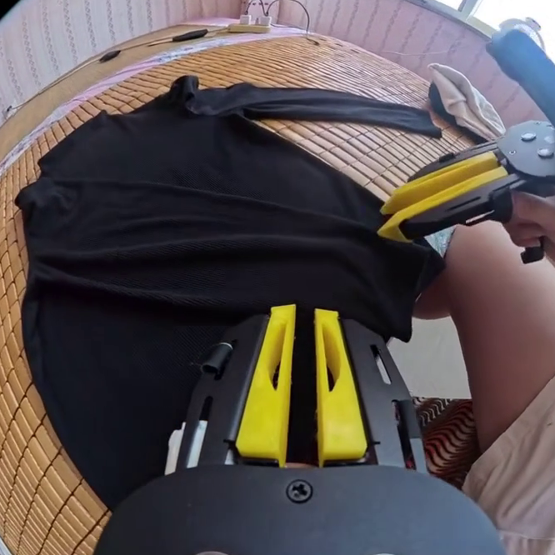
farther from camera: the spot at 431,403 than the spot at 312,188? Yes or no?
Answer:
Yes.
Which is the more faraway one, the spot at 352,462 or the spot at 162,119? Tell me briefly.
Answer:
The spot at 162,119, by depth.
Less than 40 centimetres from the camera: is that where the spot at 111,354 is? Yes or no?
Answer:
Yes.
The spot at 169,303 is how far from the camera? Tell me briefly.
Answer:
The camera is 18.7 centimetres from the spot at 169,303.
